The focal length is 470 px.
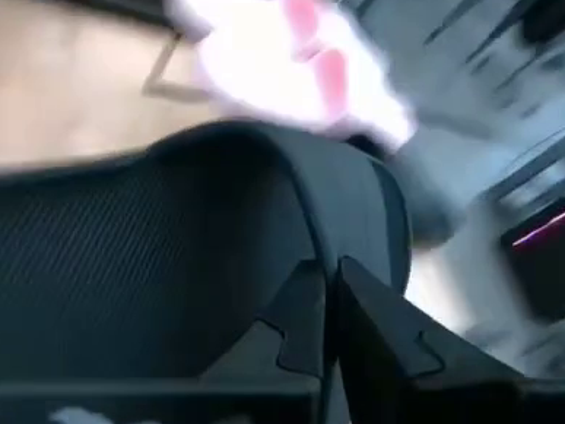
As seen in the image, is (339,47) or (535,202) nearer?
(339,47)

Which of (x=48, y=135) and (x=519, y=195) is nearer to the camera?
(x=48, y=135)

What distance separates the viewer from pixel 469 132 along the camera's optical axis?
3.149 meters

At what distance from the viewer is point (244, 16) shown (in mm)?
456

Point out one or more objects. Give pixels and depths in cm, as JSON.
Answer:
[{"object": "pale pink slides", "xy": [294, 57], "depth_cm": 46.6}]

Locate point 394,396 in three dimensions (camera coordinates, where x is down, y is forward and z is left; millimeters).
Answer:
(25, 64, -15)

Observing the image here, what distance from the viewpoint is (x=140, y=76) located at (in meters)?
0.592

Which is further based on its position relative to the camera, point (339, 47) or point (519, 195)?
point (519, 195)

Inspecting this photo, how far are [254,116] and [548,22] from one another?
152.78 inches

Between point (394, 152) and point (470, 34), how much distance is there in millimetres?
4142

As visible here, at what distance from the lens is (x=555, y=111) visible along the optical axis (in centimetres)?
429.6

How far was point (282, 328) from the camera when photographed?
0.072m

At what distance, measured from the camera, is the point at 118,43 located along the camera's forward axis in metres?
0.603

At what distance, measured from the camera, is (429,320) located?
7.4 cm

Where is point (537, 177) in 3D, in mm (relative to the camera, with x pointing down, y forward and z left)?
(-194, 2659, -1443)

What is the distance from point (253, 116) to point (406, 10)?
12.595ft

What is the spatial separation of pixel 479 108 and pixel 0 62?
3.503m

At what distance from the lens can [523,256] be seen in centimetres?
234.7
